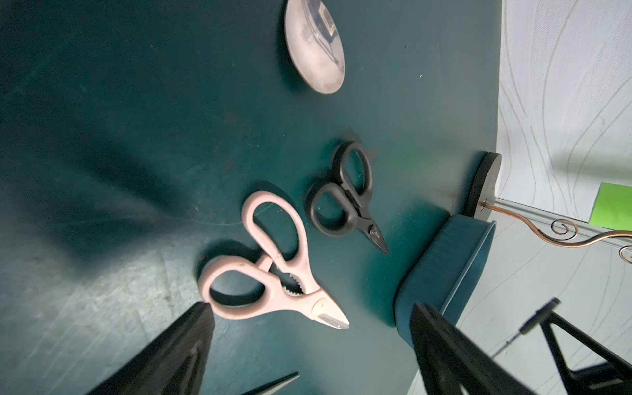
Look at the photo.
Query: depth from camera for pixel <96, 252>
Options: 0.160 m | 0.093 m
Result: 0.093 m
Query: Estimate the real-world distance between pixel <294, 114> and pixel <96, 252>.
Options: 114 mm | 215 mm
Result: 114 mm
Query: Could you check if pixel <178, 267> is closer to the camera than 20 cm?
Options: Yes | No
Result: Yes
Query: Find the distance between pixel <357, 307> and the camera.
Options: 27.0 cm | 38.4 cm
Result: 27.0 cm
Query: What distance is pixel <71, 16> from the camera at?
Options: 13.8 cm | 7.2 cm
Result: 7.2 cm
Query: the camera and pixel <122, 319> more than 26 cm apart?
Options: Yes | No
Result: No
